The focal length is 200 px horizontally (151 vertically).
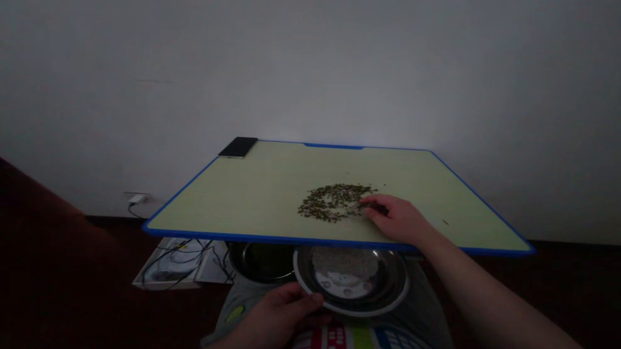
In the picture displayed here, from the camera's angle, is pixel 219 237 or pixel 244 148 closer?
pixel 219 237

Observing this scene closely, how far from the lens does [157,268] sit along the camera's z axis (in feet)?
2.740

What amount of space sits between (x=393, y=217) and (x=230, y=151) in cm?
46.7

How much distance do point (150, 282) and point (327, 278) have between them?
841 millimetres

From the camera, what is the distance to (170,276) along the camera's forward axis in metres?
0.808

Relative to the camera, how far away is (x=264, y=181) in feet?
1.502

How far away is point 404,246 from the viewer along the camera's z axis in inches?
12.13

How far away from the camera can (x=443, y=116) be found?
58.9cm

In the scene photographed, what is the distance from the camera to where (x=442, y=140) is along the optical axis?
1.982 feet

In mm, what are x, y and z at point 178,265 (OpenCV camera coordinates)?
(-556, 518, 851)

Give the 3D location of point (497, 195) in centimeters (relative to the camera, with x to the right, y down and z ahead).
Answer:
(55.0, 8.2, 57.0)

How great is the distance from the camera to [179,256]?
2.869 ft

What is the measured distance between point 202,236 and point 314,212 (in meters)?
0.188

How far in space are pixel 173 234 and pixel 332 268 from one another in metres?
0.270

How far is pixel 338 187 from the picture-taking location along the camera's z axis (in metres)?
0.438

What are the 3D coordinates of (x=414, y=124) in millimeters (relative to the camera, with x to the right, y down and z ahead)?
(319, -203, 610)

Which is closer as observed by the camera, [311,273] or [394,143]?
[311,273]

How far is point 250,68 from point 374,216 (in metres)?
0.704

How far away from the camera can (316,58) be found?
610 millimetres

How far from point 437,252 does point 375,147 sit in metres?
0.450
